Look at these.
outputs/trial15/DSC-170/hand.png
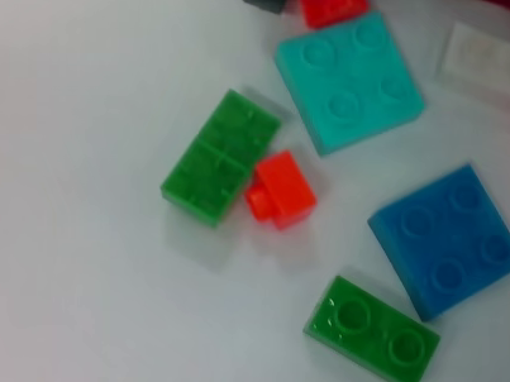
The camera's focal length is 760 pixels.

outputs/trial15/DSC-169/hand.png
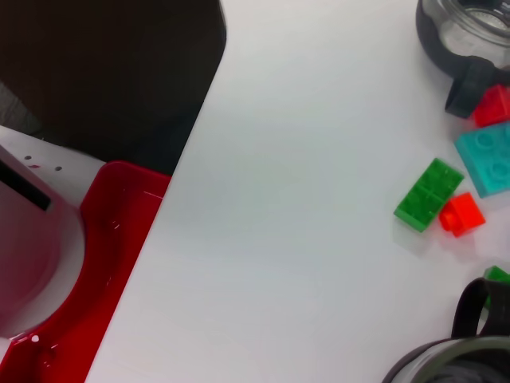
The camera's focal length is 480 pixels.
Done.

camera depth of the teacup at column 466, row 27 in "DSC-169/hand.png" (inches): 8
